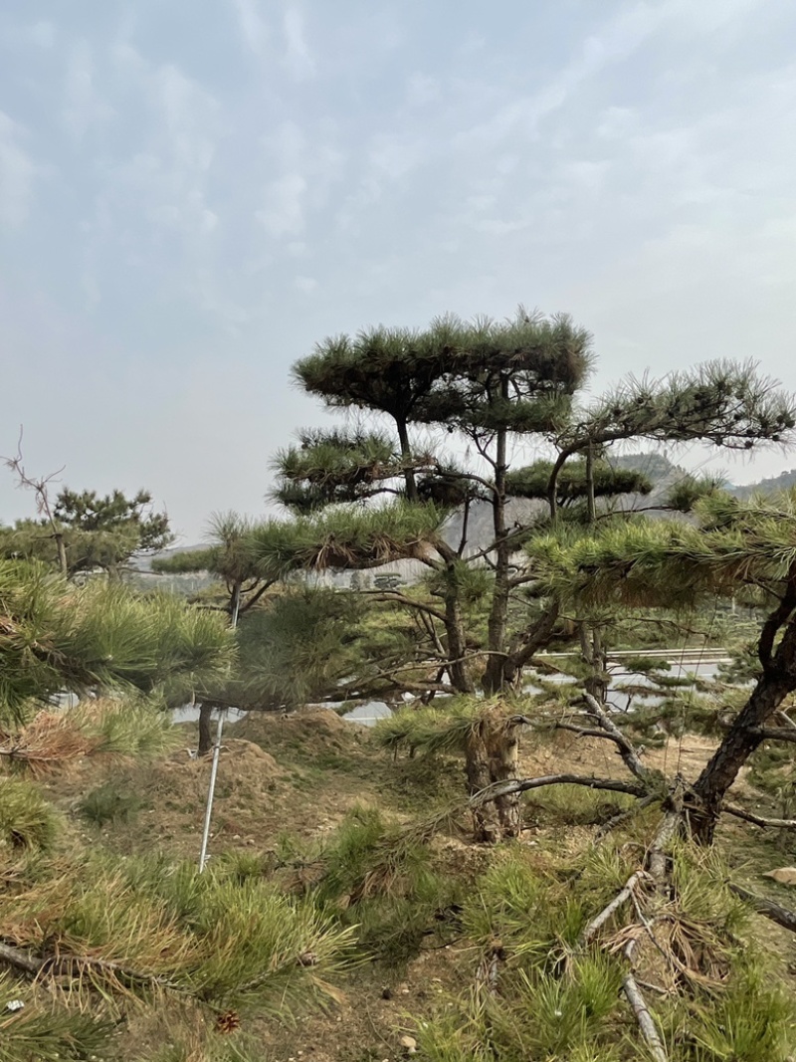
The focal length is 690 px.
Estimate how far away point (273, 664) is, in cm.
471.4
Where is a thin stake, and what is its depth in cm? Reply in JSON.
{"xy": [217, 750], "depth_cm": 450.5}
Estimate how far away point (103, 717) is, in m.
2.45
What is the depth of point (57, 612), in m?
2.02
